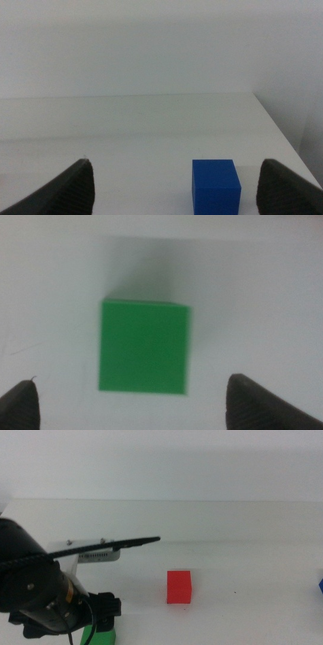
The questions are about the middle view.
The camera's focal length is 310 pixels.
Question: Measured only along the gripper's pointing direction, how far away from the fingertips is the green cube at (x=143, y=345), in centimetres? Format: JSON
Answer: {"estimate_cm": 4.7}

